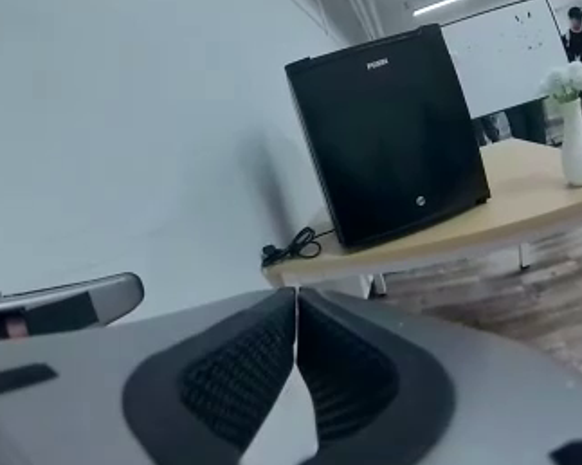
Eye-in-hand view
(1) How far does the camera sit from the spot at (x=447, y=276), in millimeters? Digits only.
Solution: 1713
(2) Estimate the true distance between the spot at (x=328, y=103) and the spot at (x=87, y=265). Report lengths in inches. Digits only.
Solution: 23.0
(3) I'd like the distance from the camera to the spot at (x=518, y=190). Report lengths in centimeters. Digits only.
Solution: 63.7
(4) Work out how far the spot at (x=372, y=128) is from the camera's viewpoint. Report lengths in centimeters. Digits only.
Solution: 58.6
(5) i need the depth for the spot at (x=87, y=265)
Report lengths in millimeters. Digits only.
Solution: 405
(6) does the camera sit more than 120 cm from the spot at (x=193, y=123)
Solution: nope
